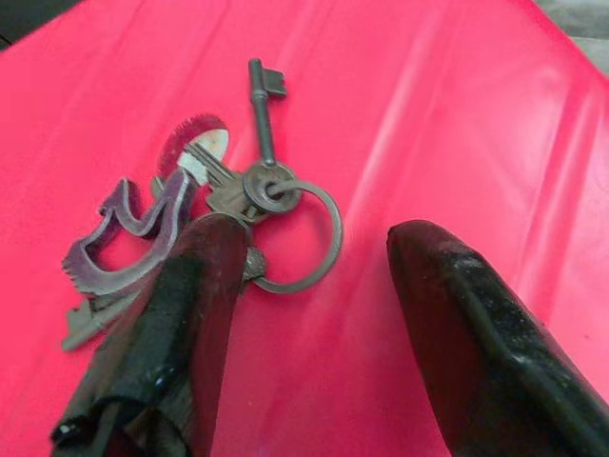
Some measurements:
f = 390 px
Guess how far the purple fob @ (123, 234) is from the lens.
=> The depth is 5.5 in.
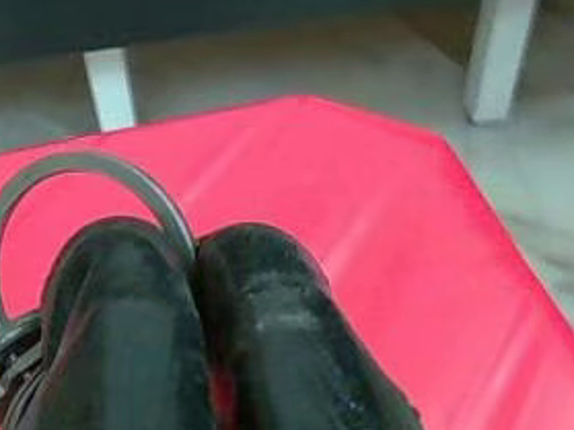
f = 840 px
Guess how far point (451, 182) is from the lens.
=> The depth is 10.1 in.
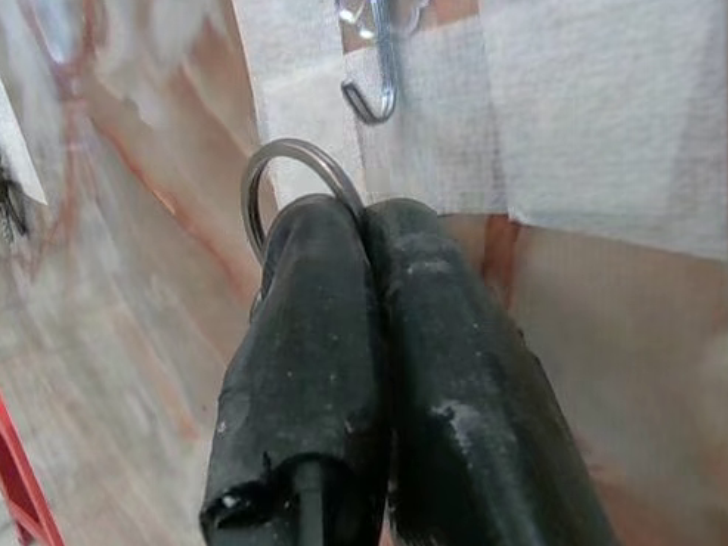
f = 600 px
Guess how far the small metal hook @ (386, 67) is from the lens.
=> The depth is 4.3 in.
